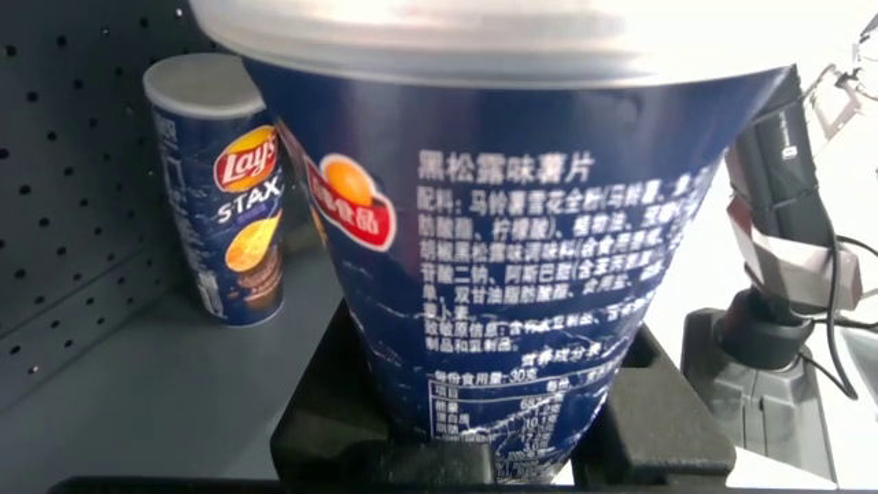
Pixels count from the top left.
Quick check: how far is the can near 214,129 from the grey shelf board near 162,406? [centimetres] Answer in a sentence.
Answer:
From the can near 214,129 to the grey shelf board near 162,406 it is 20.3cm.
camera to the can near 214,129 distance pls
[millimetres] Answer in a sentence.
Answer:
The camera is separated from the can near 214,129 by 256mm.
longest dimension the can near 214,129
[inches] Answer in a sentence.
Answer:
The estimate for the length of the can near 214,129 is 8.2in.
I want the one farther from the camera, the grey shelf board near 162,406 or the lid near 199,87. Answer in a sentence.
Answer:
Between the lid near 199,87 and the grey shelf board near 162,406, the one that lies farther from the camera is the grey shelf board.
